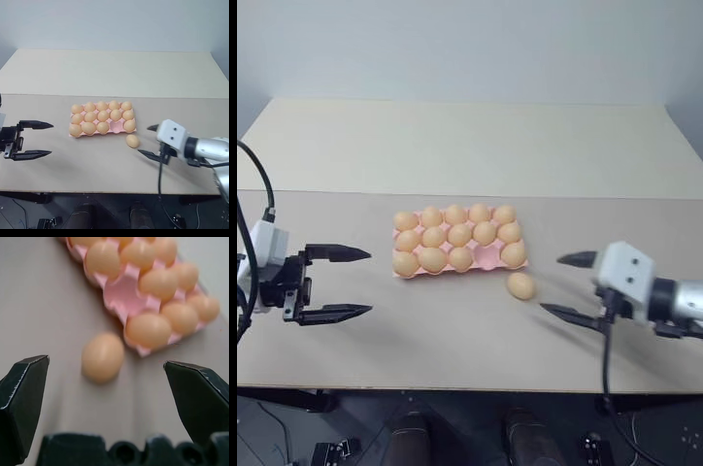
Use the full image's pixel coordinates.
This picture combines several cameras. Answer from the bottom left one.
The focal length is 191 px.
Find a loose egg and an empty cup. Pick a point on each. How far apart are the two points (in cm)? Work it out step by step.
Loose egg: at (102, 358), depth ≈ 16.8 cm
Empty cup: at (123, 290), depth ≈ 22.8 cm
Offset across the image ≈ 8.4 cm
Depth offset = 22.8 − 16.8 = 6.0 cm
Distance = √(offset across the image² + depth offset²) = √(8.4² + 6.0²) = 10.3 cm
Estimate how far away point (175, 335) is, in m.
0.21
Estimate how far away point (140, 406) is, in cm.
18.5
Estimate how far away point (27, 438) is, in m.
0.07
